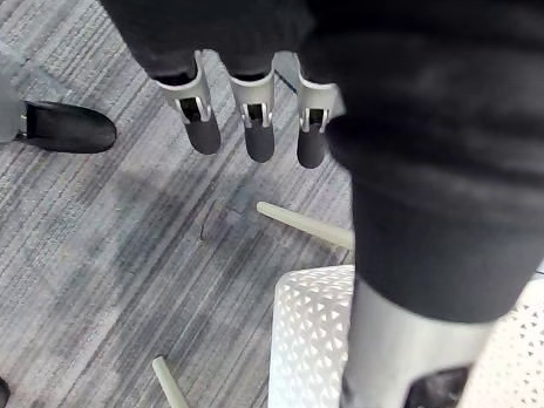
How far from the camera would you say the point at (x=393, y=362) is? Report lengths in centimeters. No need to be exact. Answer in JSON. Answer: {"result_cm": 7}
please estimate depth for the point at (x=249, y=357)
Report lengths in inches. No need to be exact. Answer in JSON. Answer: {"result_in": 29}
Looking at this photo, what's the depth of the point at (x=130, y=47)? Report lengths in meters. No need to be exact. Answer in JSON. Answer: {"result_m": 0.10}
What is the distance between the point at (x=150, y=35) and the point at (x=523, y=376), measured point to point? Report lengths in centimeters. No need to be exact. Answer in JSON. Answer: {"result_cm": 39}
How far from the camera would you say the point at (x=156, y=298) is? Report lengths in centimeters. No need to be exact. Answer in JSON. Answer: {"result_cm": 63}
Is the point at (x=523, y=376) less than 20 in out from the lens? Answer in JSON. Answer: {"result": true}
